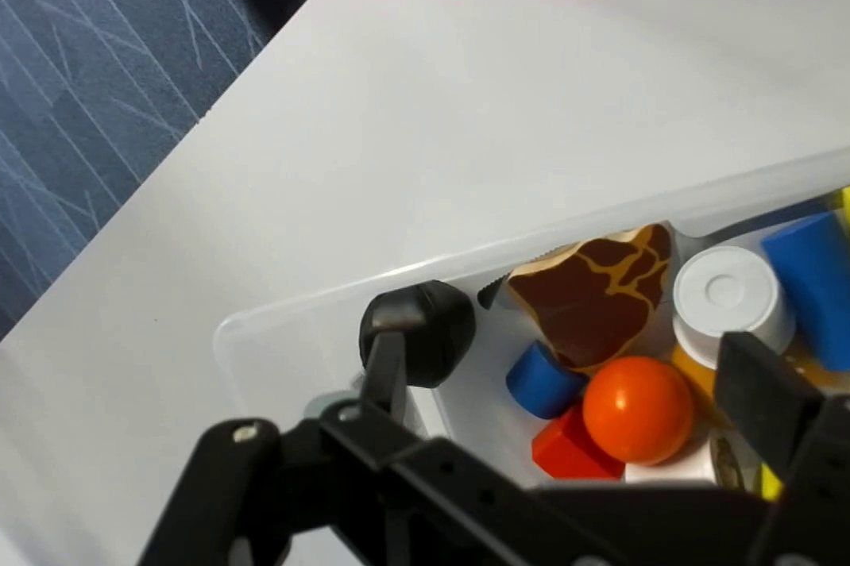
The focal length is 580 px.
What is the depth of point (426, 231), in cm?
32.2
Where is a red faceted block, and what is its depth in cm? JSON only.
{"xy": [570, 452], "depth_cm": 29.2}
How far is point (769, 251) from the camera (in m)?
0.237
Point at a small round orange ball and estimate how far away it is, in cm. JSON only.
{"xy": [639, 410], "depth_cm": 26.2}
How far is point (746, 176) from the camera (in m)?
0.259
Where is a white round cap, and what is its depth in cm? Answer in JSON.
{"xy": [730, 300], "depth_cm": 22.3}
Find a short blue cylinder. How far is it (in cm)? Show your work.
Position in the image: (540, 382)
Edge pixels: (515, 363), (570, 404)
Apparent size = sqrt((570 - 515)**2 + (404 - 363)**2) = 69 px
True size ~ 3.5 cm
Depth = focal length * true size / apparent size = 580 * 3.5 / 69 = 29.4 cm
